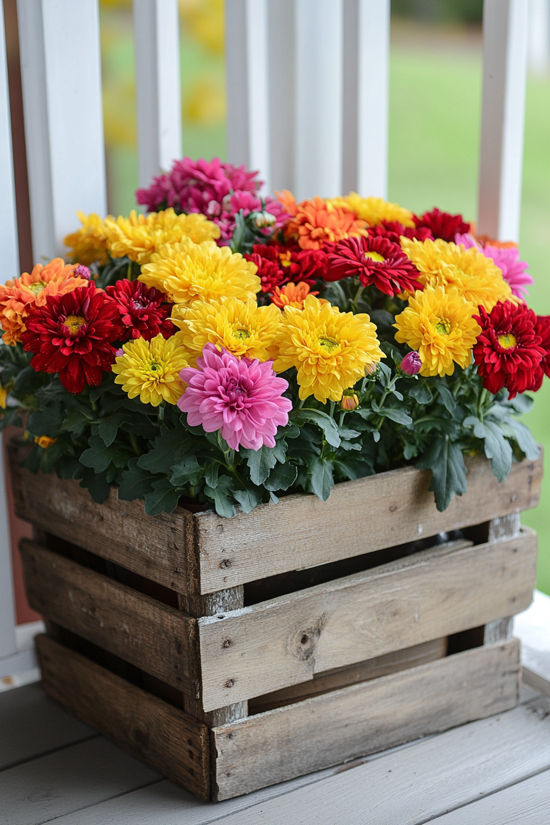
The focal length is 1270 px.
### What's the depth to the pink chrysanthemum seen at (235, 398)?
About 87.0 centimeters.

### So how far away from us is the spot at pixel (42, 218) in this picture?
About 117.7 centimeters.

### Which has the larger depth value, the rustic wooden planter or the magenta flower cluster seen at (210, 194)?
The magenta flower cluster.

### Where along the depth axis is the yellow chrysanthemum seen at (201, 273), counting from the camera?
About 95.8 centimeters.

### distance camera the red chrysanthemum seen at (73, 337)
About 91.8 centimeters.

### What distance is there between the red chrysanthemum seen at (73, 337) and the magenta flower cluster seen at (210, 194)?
About 26.6 centimeters.

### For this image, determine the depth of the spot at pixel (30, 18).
About 112.4 centimeters.

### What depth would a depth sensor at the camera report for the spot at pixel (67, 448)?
About 102.1 centimeters.

